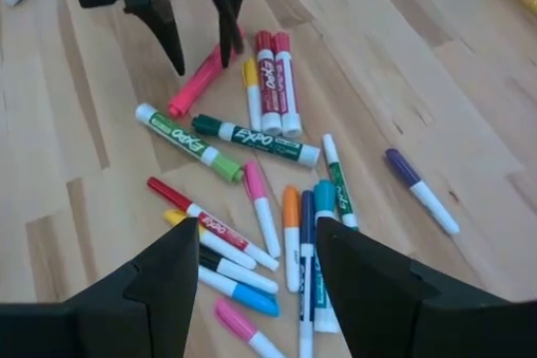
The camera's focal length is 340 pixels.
In an unmirrored copy of the camera image, which side of the green marker at pixel (229, 169) would the purple marker at pixel (403, 168) appear on: right or left?
=> right
To push the purple marker at pixel (403, 168) toward the short pink marker at pixel (210, 69), should I put my hand on the left or right side of the purple marker at pixel (403, 168), as seen from the camera?
=> right
